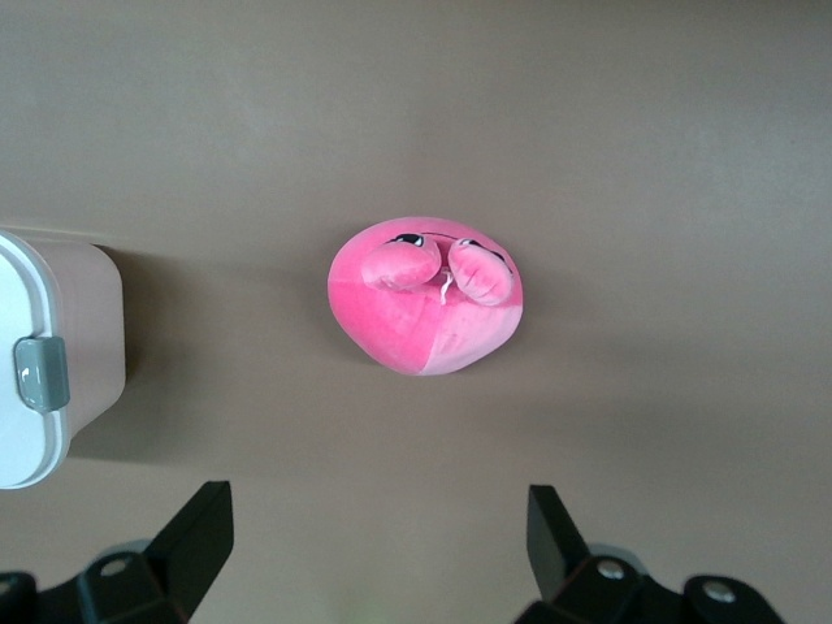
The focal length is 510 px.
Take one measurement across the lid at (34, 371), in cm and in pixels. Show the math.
True size ≈ 20.5 cm
Edges: (34, 250), (34, 482)
Size in the image = 482 − 250 = 232 px
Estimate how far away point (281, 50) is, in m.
0.502
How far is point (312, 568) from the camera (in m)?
0.631
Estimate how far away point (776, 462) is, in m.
0.577
